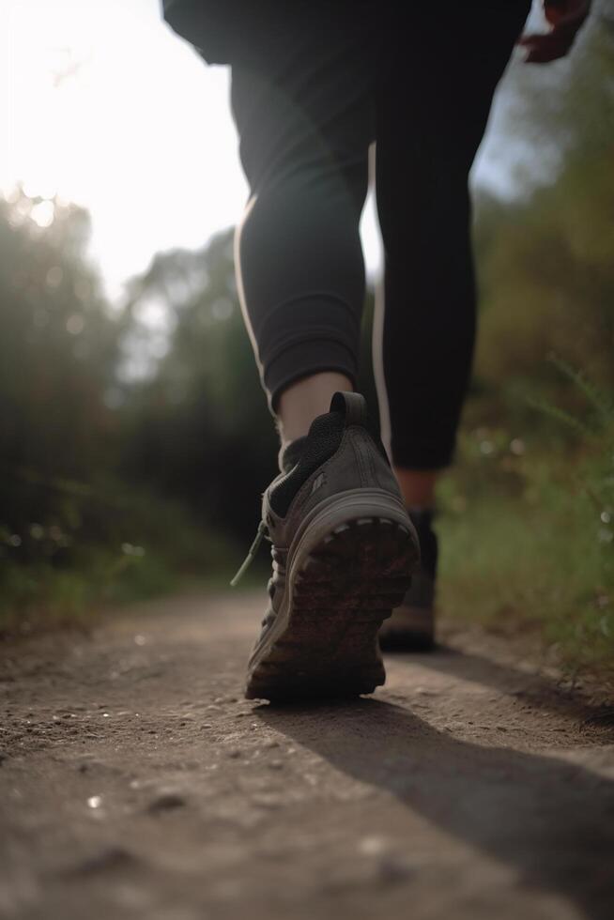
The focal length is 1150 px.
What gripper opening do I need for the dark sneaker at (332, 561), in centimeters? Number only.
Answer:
11.8
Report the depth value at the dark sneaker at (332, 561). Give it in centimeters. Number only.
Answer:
80.0
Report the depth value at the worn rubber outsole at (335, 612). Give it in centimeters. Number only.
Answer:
82.9
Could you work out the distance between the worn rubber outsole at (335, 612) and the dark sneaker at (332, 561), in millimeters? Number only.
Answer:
49
